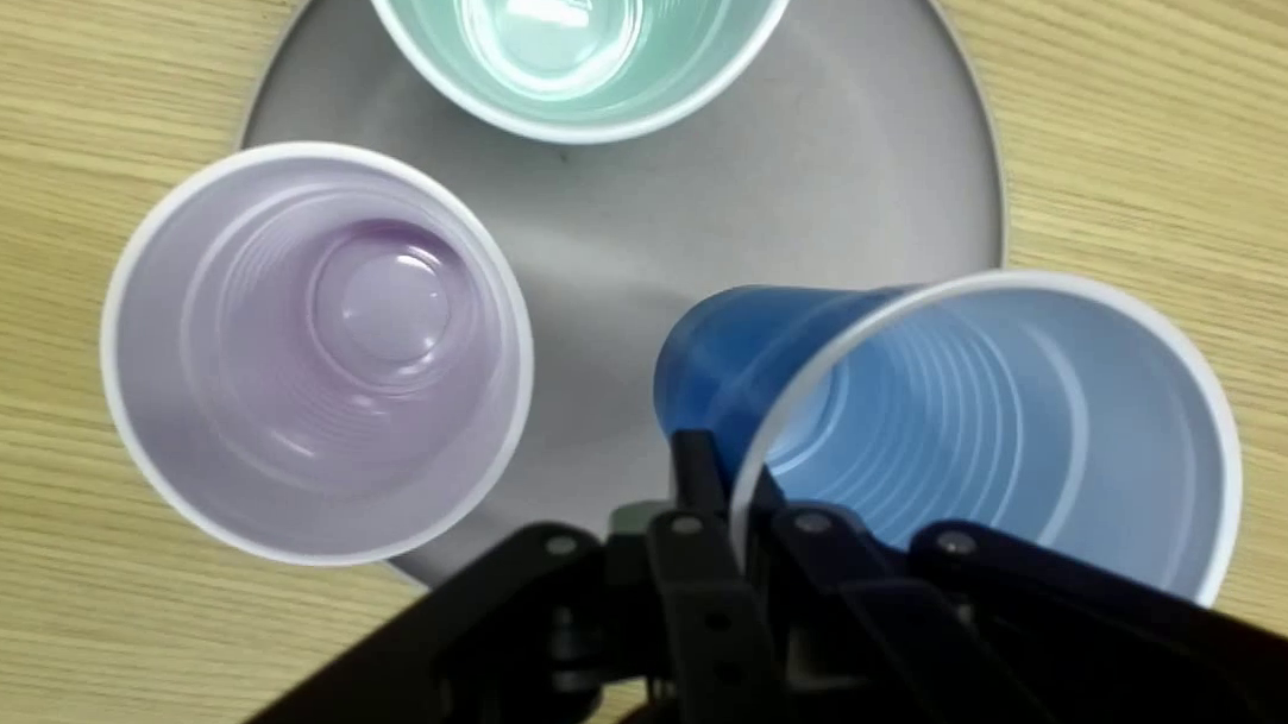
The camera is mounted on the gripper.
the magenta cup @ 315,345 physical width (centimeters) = 9.3
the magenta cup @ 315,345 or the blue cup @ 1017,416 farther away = magenta cup
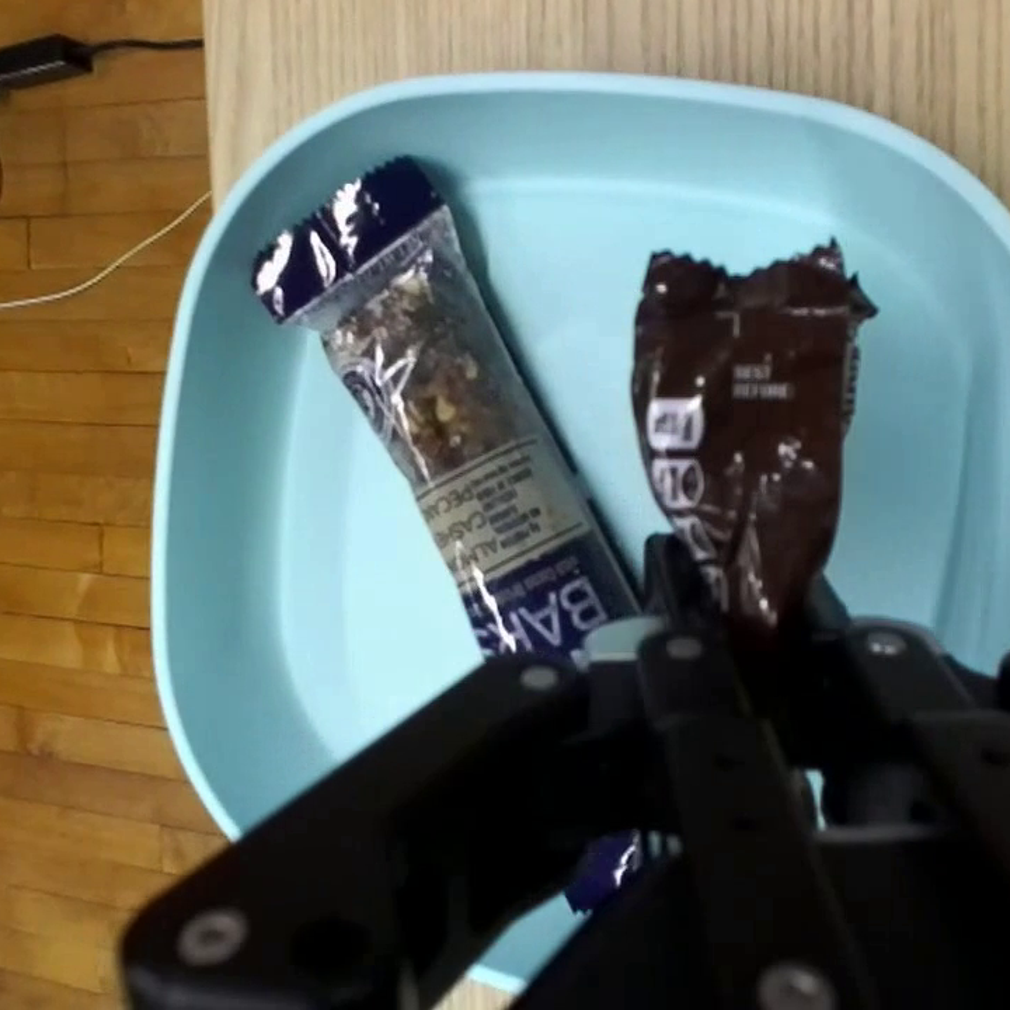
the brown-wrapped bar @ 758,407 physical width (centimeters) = 2.8
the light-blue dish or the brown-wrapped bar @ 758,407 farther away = light-blue dish
